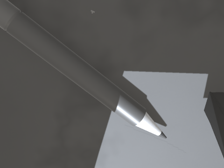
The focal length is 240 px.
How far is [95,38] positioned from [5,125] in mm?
65

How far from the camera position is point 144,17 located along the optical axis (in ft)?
0.318

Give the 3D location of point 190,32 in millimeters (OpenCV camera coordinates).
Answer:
(33, -22, 99)

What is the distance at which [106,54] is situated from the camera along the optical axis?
0.104 meters

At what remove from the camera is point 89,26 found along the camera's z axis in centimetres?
9.9

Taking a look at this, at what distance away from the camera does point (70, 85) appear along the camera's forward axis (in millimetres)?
110

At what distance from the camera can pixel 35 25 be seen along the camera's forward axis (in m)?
0.093

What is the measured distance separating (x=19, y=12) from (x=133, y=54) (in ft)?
0.160

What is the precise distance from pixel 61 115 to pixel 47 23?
44 mm

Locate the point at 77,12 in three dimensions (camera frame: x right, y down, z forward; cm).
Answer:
(-1.4, -2.9, 9.7)

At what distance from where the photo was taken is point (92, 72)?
0.324 feet

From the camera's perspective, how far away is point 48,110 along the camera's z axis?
0.380 ft

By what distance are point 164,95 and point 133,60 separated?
0.023m

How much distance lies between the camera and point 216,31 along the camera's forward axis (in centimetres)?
9.8

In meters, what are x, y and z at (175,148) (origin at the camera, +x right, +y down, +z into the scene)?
(0.033, 0.034, 0.123)

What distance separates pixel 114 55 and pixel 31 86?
0.042 meters

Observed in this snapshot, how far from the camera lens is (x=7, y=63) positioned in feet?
0.350
